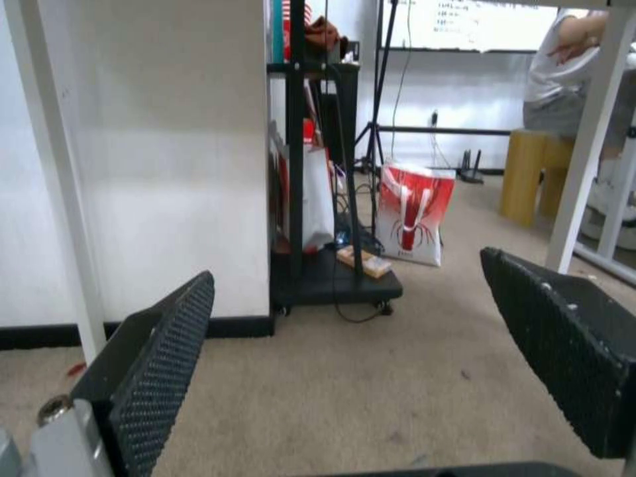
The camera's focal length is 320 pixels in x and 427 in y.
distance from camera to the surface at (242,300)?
89.5 centimetres.
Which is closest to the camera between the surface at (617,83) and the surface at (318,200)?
The surface at (617,83).
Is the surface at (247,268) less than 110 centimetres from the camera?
Yes.
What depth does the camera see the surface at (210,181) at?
79.9 centimetres.
